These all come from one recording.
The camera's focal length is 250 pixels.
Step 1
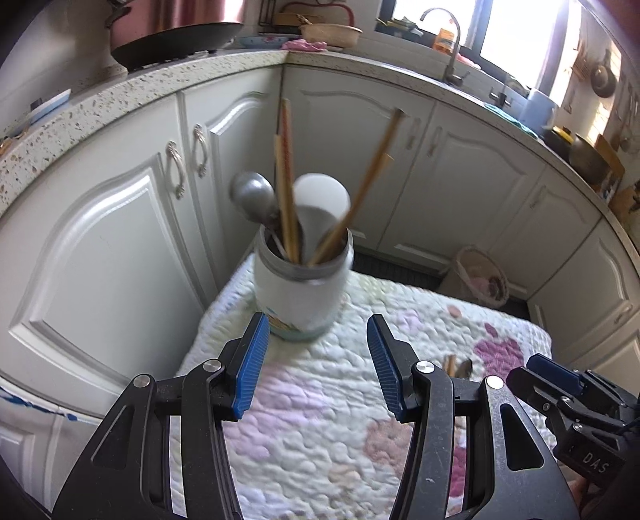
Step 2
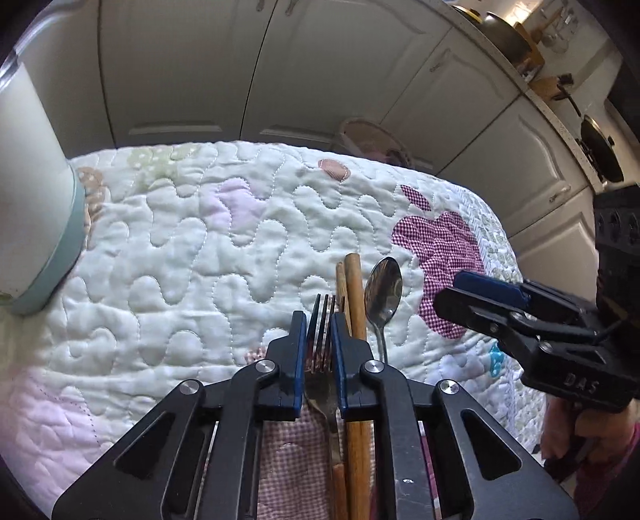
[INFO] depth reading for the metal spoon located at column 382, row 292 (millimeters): 145
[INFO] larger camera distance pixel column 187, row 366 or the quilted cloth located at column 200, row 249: quilted cloth located at column 200, row 249
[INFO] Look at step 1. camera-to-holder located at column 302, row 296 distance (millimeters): 212
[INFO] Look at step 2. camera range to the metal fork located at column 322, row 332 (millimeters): 117
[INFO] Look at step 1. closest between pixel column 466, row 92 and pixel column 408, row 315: pixel column 408, row 315
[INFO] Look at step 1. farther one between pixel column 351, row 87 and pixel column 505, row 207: pixel column 505, row 207
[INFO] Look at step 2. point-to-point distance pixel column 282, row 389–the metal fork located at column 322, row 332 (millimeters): 47
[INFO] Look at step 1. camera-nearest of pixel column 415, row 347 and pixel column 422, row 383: pixel column 422, row 383
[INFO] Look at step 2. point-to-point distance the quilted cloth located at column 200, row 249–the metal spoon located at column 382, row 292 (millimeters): 109
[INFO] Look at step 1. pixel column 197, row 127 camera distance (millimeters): 347
